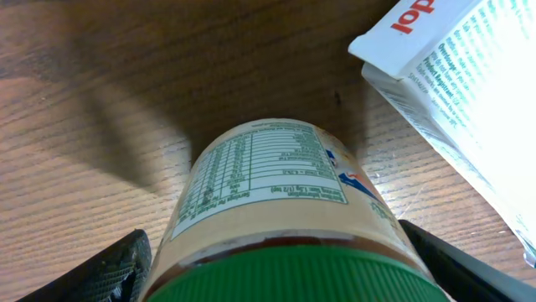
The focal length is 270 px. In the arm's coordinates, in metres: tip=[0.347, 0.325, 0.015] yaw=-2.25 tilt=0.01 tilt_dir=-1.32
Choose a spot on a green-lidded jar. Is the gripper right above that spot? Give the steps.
Green-lidded jar: pixel (283, 233)
Where the gripper would land: (265, 210)
Offset right in the image ≈ 0.003 m
Offset up in the image ≈ 0.036 m (measured parallel to the ground, though from here the point appears below the landing spot)
Image right, in the arm's axes = (cos(yaw), sin(yaw)) = (cos(-2.25), sin(-2.25)) = (-0.628, -0.778)
Image up, in the arm's axes = (-sin(yaw), cos(yaw)) = (0.778, -0.628)
Move = offset right × image right + offset up × image up = 0.003 × (-0.628, -0.778) + 0.036 × (0.778, -0.628) = (0.026, -0.025) m
New position = tip + move = (0.347, 0.325) + (0.026, -0.025) = (0.373, 0.300) m
Distance to move = √(0.026² + (-0.025)²) = 0.036 m
Lined up (within 0.02 m)? 0.036 ≥ 0.02, so no
